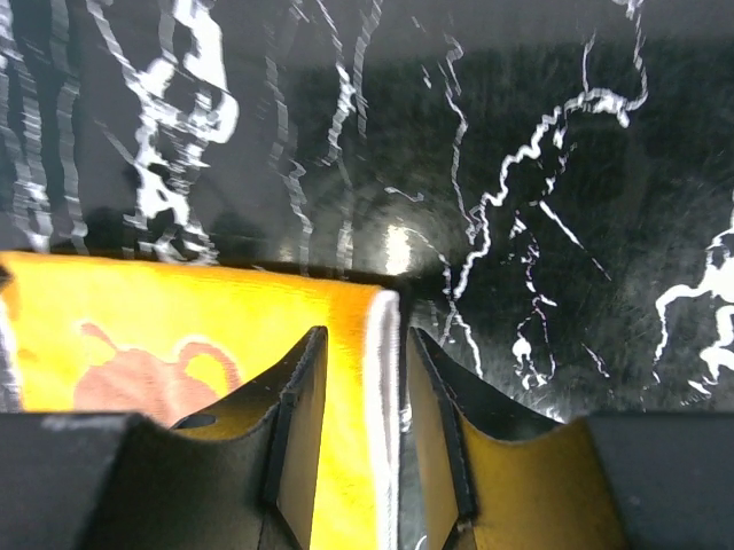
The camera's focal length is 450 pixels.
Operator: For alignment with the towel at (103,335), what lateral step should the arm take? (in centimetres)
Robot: Left 14 cm.
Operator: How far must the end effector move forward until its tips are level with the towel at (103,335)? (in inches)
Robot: 2 in.
